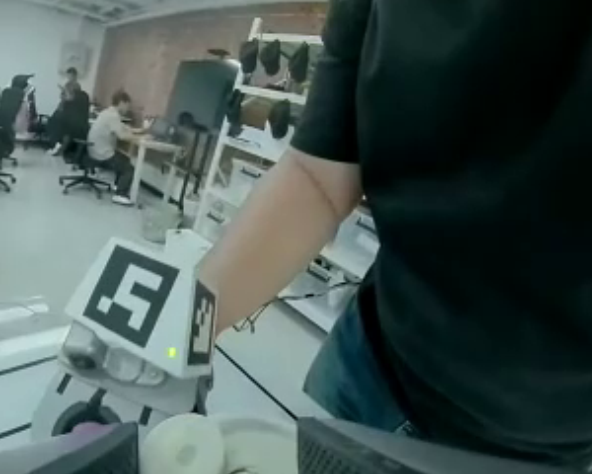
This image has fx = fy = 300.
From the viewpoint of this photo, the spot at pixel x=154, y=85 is 3.86 metres away.
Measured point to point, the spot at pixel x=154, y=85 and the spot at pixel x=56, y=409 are 4.77 metres apart.
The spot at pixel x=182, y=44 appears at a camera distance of 3.64 metres.
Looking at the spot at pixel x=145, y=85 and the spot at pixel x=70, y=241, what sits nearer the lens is the spot at pixel x=70, y=241.
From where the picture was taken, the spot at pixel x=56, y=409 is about 0.13 metres away.
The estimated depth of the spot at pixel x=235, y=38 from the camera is 3.28 metres.
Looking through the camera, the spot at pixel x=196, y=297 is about 0.17 metres away.
